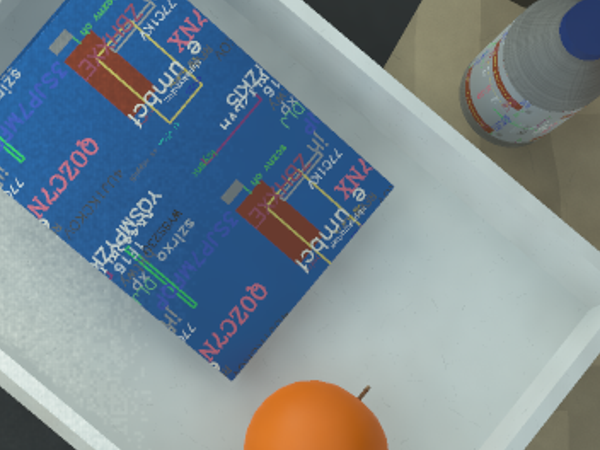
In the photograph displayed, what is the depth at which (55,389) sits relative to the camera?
4.254ft

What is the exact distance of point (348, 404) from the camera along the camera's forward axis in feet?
4.110

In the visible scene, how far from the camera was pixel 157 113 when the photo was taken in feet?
4.155

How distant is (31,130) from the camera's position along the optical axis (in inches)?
49.15

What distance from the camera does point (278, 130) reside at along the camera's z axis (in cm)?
128.7

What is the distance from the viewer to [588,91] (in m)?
1.238

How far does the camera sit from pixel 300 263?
1.302 metres

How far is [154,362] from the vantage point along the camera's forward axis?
1308mm

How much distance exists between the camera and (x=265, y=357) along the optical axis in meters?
1.318
